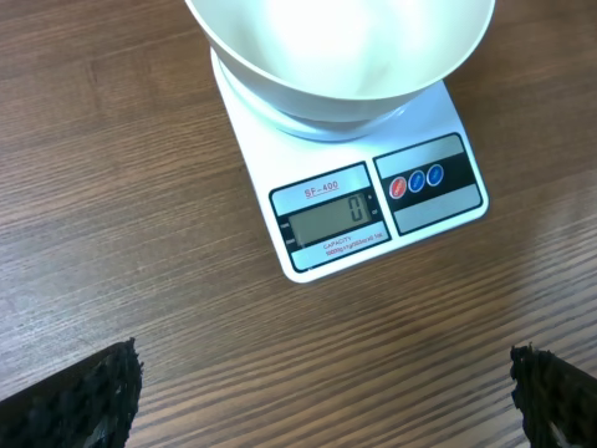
[request] How far is the surface at (360, 417) from where the picture was taken?
[reply] 0.255 m.
[request] How far into the scene is the scale @ (435, 187), counting from the camera?
[reply] 0.269 m.
[request] From where the camera sits, does the bowl @ (342, 51) lie nearer than the surface at (249, 86)?
[reply] No.
[request] How far away from the viewer does the surface at (433, 200) sit?
[reply] 0.268 m.
[request] Please estimate how far the bowl @ (342, 51) lies from the scale @ (435, 187).
[reply] 0.109 m.
[request] How far off is the surface at (316, 228) from whoever took this picture?
[reply] 0.258 m.
[request] Estimate the distance from the camera to the surface at (188, 111).
[reply] 0.288 m.
